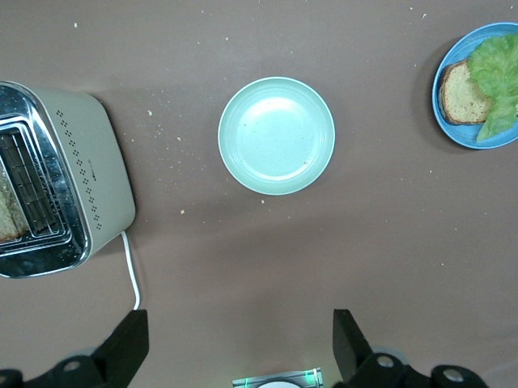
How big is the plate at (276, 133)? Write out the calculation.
Actual size ≈ 19.8 cm
Opposite edges: (276, 77), (276, 194)
Apparent size = 194 - 77 = 117 px
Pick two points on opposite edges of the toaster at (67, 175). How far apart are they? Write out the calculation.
Actual size ≈ 25.2 cm
Opposite edges: (67, 91), (67, 268)
Apparent size = 268 - 91 = 177 px
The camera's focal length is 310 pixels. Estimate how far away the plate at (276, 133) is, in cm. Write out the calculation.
Distance = focal length × actual size / apparent size = 310 × 19.8 / 117 = 52.5 cm
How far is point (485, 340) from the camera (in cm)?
65.6
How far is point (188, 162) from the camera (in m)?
0.565
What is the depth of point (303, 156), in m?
0.558
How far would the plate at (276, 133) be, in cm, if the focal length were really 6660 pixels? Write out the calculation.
Distance = focal length × actual size / apparent size = 6660 × 19.8 / 117 = 1127.1 cm
